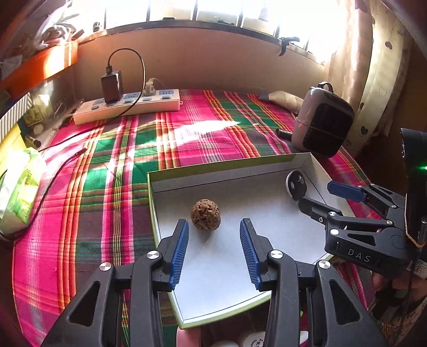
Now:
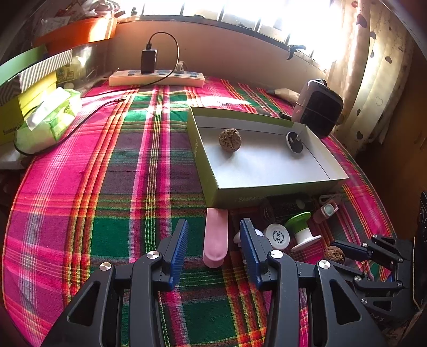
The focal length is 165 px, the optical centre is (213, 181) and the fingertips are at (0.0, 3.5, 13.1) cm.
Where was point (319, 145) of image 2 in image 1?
[327, 181]
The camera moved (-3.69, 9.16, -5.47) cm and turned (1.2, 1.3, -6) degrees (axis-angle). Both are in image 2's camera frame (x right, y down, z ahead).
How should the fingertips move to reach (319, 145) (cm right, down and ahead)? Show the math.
Same point in image 1: (327, 181)
Lens distortion: too large to triangulate
Estimated depth ≈ 26.4 cm
Right of the camera ≈ 20.3 cm
Down from the camera ≈ -6.9 cm
Offset = (right, down, depth) - fingertips = (20.3, -6.9, 26.4) - (0.0, 3.5, 13.1) = (20.3, -10.4, 13.3) cm
Would closing now pinch that exact spot? no
